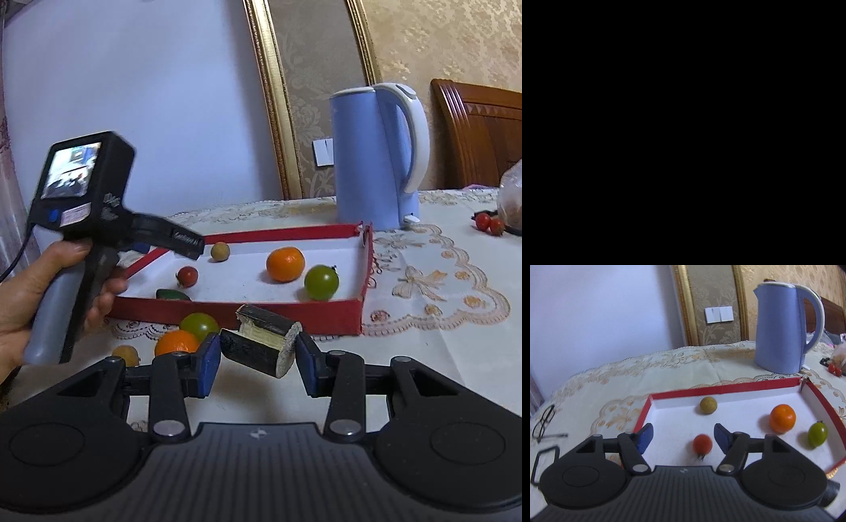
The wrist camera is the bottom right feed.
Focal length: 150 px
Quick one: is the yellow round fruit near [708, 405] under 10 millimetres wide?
No
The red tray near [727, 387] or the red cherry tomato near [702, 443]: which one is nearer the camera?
Of the red tray near [727, 387] and the red cherry tomato near [702, 443], the lower depth value goes to the red cherry tomato.
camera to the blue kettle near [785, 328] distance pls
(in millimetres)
From the look of it, the blue kettle near [785, 328] is 259 millimetres from the camera.
